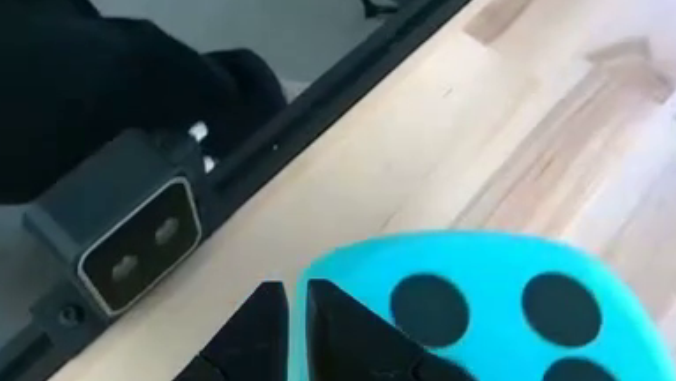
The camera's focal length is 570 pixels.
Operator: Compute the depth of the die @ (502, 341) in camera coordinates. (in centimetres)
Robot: 12.4 cm
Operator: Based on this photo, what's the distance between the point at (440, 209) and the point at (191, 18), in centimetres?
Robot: 134.5 cm
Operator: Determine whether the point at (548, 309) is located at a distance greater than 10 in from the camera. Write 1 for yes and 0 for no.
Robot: 0
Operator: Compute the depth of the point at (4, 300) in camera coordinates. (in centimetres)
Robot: 95.7 cm
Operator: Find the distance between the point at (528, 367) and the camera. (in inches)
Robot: 4.8 in
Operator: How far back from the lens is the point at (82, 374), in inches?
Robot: 7.1 in
